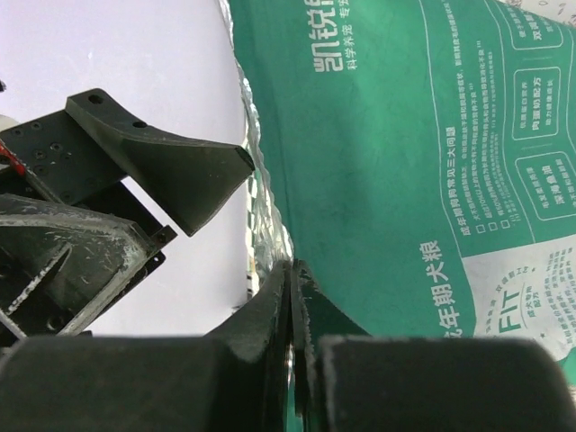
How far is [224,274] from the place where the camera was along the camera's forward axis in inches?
35.71

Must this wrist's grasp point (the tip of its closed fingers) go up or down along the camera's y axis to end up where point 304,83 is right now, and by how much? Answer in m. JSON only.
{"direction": "up", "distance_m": 0.071}

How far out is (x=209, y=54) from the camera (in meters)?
0.845

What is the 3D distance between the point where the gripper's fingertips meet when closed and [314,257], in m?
0.010

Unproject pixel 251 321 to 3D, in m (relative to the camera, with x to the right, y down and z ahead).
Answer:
(-0.008, 0.024, 0.088)

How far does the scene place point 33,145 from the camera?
7.75 inches

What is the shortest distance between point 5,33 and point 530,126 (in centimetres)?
76.7

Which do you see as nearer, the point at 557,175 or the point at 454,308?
the point at 454,308

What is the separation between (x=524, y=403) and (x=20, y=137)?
23.2 centimetres

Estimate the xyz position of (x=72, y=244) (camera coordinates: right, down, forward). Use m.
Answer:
(-0.076, 0.010, 0.138)

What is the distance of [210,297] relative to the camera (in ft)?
2.924

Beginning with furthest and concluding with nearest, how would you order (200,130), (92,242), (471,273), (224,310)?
(224,310) > (200,130) > (471,273) > (92,242)

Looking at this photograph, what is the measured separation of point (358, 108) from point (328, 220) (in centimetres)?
4.6

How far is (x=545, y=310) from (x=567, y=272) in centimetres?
2.0

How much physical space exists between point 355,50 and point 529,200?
0.317 ft

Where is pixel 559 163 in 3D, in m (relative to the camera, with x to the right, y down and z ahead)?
(0.121, -0.024, 0.170)

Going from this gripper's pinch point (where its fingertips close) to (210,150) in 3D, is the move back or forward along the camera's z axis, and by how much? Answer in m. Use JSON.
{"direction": "forward", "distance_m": 0.027}

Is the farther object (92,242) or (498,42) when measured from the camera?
(498,42)

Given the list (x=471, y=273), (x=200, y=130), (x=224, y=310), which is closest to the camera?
(x=471, y=273)

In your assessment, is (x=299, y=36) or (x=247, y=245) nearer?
(x=299, y=36)

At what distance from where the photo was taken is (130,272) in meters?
0.129

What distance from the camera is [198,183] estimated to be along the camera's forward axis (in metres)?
0.191

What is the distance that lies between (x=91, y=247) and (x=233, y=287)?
813 millimetres

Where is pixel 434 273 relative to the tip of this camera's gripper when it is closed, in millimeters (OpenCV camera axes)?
(56, 2, 2)

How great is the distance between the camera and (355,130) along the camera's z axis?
0.153m

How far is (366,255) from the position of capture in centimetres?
15.0

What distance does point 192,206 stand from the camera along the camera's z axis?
0.202m
